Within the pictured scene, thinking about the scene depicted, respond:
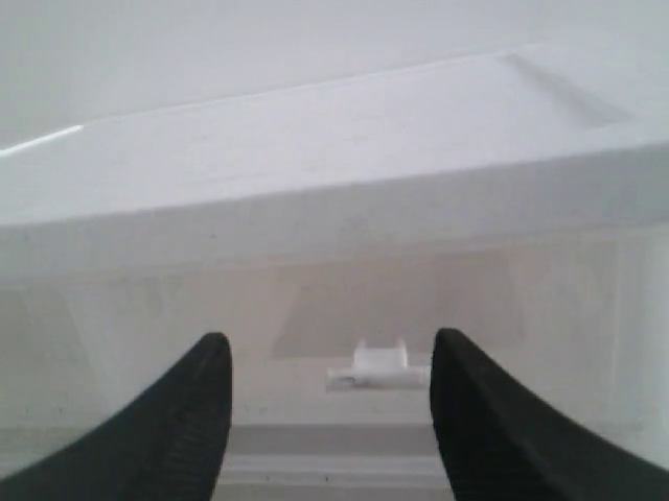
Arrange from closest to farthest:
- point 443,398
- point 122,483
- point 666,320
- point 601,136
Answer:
point 122,483 → point 443,398 → point 601,136 → point 666,320

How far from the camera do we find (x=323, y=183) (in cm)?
12.9

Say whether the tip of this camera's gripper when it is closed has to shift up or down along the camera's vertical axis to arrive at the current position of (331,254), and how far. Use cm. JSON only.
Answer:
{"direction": "up", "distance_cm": 2.6}

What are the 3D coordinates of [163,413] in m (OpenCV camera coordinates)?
(-0.026, 0.029, 0.080)

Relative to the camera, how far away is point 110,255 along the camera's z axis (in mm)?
147

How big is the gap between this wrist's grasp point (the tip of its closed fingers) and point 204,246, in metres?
0.048

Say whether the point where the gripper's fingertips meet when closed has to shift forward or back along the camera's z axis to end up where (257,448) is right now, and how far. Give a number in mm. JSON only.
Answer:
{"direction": "forward", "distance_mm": 58}

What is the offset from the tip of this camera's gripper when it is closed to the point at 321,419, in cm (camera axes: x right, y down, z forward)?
(-0.3, 3.3, 5.6)

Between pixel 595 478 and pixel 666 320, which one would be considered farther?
pixel 666 320

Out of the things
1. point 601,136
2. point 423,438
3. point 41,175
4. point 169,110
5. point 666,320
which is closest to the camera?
point 601,136

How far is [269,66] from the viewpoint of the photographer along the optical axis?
36.9 cm

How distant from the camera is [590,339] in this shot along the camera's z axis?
15.4 cm

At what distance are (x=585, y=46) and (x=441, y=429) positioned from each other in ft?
0.987

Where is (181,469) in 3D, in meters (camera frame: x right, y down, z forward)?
(-0.022, 0.035, 0.077)

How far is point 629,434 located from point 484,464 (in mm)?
114

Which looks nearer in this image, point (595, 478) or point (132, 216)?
point (595, 478)

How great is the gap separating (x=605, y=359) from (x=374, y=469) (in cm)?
8.0

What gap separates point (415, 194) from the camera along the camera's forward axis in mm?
124

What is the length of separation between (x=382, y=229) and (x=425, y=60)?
25.0 centimetres

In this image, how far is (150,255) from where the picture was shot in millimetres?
145

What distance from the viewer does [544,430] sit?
0.252ft

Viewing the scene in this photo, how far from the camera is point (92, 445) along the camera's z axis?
0.235ft

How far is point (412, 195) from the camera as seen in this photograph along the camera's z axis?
0.406 ft

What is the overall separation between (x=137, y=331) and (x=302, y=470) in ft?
0.237

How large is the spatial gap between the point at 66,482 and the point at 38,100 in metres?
0.433

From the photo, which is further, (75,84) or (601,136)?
(75,84)

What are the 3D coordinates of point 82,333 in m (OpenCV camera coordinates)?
(-0.082, 0.034, 0.170)
